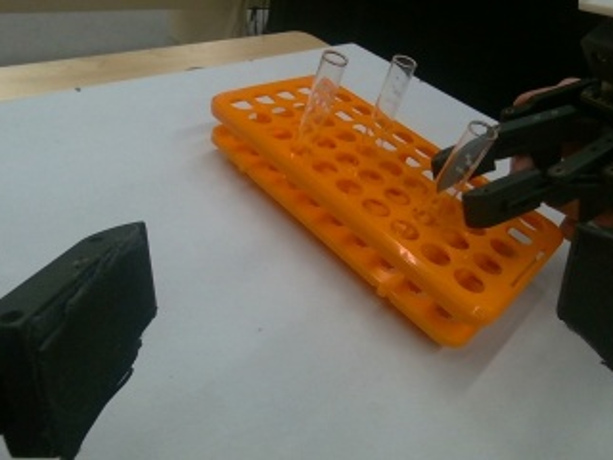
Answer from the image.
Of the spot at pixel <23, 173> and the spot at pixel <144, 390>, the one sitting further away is the spot at pixel <23, 173>.
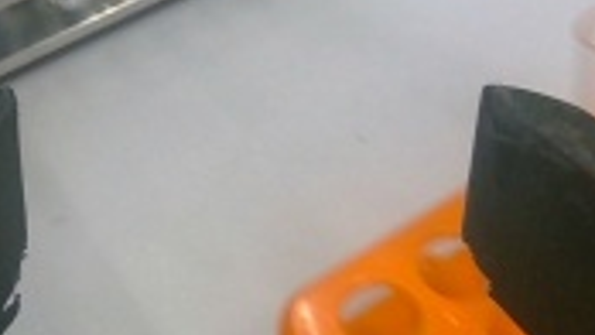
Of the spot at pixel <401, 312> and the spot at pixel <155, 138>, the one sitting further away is the spot at pixel <155, 138>.
